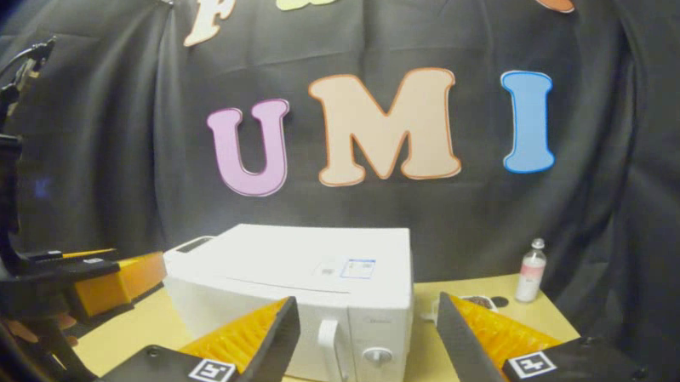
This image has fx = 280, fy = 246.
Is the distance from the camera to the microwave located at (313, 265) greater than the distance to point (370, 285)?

yes

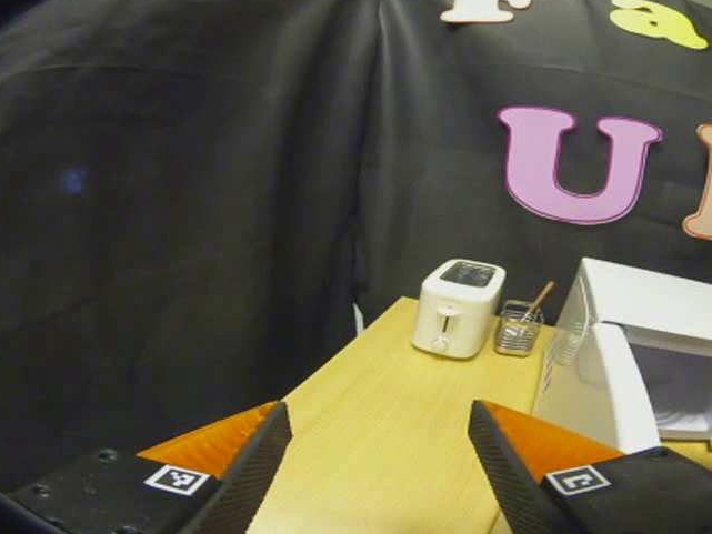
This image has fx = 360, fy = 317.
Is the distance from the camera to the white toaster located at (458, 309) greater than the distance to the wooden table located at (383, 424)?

yes

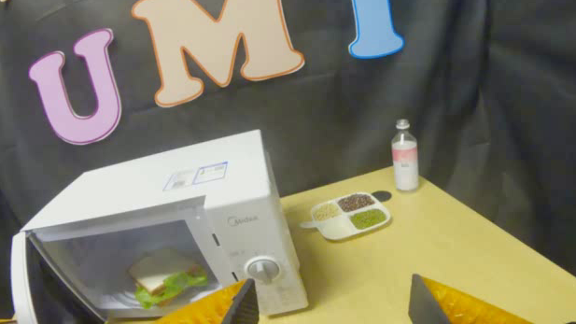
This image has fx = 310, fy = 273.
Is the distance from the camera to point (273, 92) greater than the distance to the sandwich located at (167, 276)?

yes

